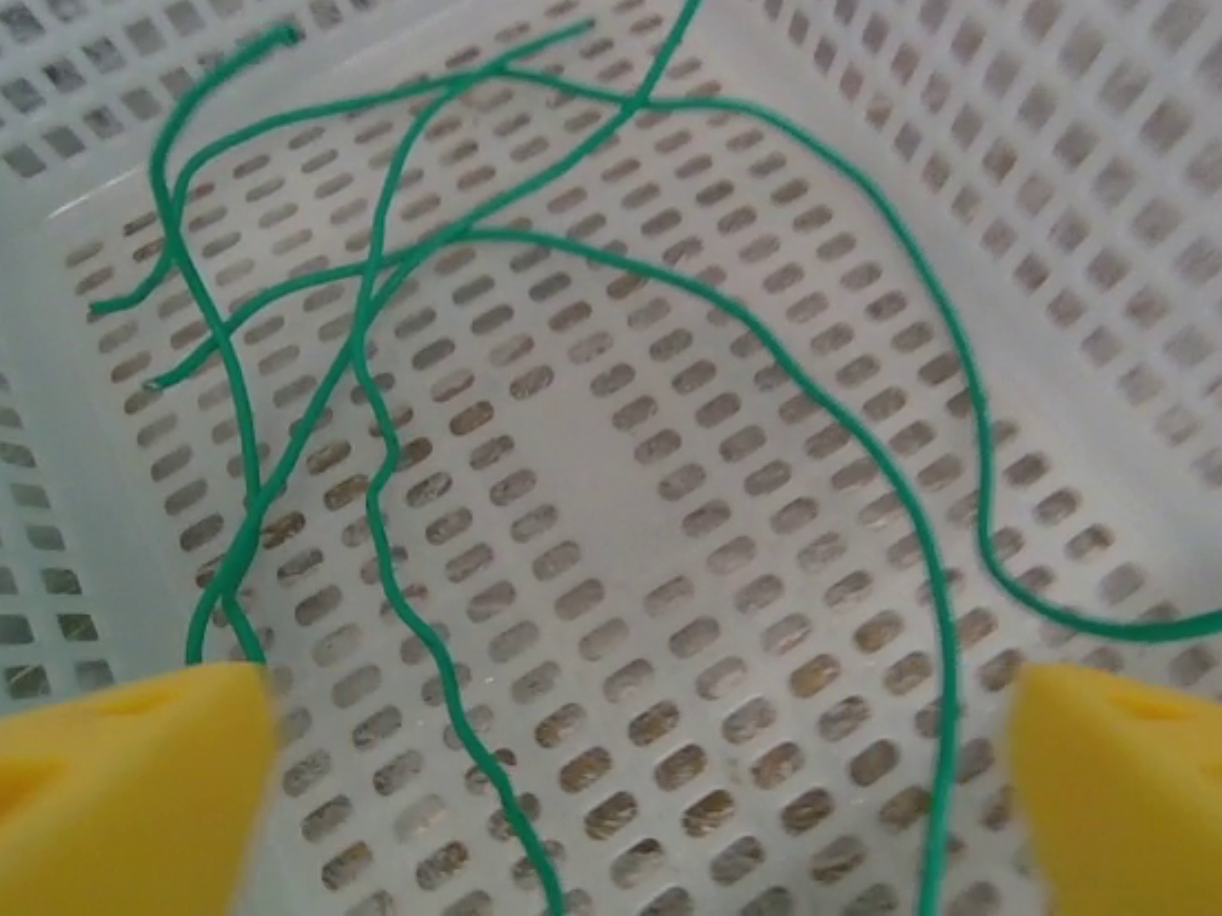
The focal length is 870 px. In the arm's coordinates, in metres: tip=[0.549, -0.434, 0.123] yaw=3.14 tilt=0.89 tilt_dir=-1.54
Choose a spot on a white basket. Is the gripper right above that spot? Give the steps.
White basket: pixel (1147, 52)
Spot straight below the gripper: (656, 752)
Gap right in the image ≈ 0.086 m
Gap up in the image ≈ 0.105 m
Image right, in the arm's axes = (cos(yaw), sin(yaw)) = (cos(3.14), sin(3.14)) = (-1.000, 0.002)
Image up, in the arm's axes = (-sin(yaw), cos(yaw)) = (-0.002, -1.000)
Move = gap right · image right + gap up · image up = 0.086 · (-1.000, 0.002) + 0.105 · (-0.002, -1.000) = (-0.086, -0.105) m
Target = tip + move = (0.549, -0.434) + (-0.086, -0.105) = (0.463, -0.539) m
Length of the move = √((-0.086)² + (-0.105)²) = 0.136 m
Lined up (within 0.02 m)? 0.136 ≥ 0.02, so no
